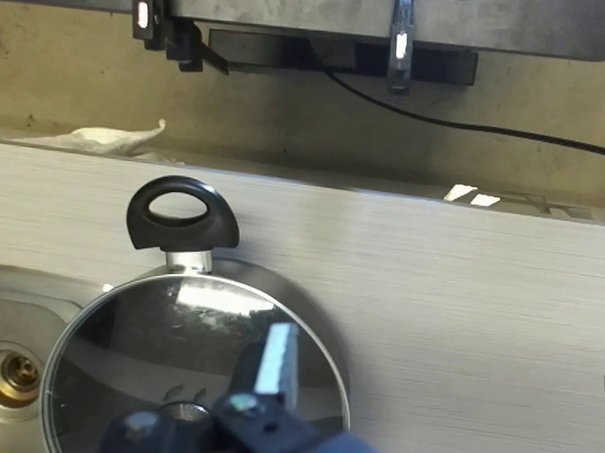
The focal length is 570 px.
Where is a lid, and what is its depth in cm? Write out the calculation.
Location: (153, 346)
Edge pixels: (42, 402), (315, 336)
Span in the image = sqrt((315 - 42)^2 + (402 - 336)^2) = 281 px
True span ≈ 22.4 cm
Distance from the camera = focal length * true span / span in the image = 570 * 22.4 / 281 = 45.4 cm
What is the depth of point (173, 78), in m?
1.378
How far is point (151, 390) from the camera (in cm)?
45.3
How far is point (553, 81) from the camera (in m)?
1.374
